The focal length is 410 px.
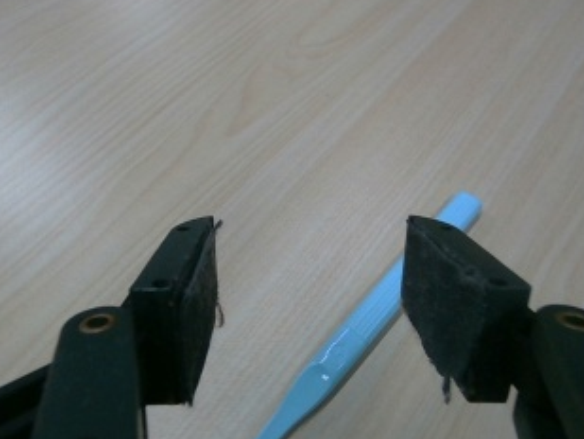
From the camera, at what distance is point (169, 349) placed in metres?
0.07

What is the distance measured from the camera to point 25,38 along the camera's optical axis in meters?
0.31

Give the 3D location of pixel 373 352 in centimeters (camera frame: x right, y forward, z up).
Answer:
(3.1, 15.7, -5.1)

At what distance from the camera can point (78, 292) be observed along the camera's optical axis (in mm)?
183

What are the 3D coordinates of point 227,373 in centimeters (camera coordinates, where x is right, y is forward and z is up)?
(-2.5, 15.8, -6.0)

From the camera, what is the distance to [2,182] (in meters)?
0.23

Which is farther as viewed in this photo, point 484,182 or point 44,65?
point 44,65

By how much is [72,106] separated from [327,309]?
0.21 meters

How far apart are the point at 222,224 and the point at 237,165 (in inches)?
1.46

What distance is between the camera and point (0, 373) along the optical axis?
166 millimetres

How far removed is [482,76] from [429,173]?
80 mm

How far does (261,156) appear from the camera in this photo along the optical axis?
21.9cm

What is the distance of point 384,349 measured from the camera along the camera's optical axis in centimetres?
15.8

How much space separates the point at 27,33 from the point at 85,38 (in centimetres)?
5.8

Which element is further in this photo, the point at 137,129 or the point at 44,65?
the point at 44,65

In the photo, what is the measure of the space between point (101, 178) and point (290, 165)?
0.341ft

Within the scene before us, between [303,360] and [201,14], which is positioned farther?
[201,14]

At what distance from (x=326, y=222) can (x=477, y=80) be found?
128 mm

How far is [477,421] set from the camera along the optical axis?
5.57 inches

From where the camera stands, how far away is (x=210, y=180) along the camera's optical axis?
0.21 metres

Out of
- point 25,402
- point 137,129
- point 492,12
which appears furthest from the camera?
point 492,12

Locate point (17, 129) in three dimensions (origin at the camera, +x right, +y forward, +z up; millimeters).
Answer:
(-173, 252, 57)

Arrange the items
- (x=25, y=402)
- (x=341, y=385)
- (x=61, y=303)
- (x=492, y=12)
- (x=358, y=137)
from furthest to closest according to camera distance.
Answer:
(x=492, y=12) > (x=358, y=137) > (x=61, y=303) > (x=341, y=385) > (x=25, y=402)
